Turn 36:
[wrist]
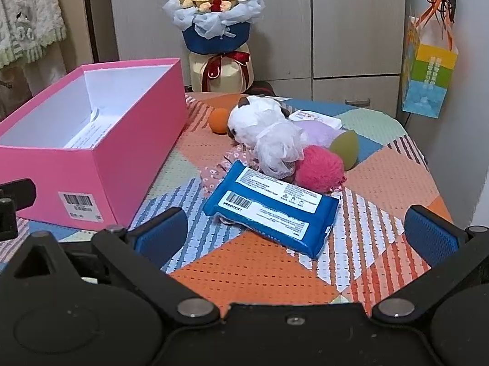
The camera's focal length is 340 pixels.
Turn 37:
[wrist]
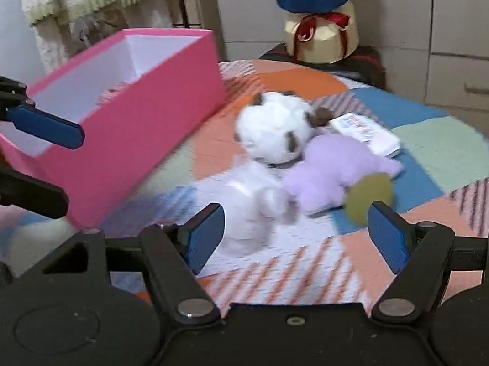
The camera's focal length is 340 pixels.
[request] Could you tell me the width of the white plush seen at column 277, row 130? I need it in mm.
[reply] The real-world width of the white plush seen at column 277, row 130 is close to 72mm.
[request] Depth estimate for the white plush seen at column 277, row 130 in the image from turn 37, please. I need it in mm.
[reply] The photo places the white plush seen at column 277, row 130 in the image from turn 37 at a depth of 331mm.
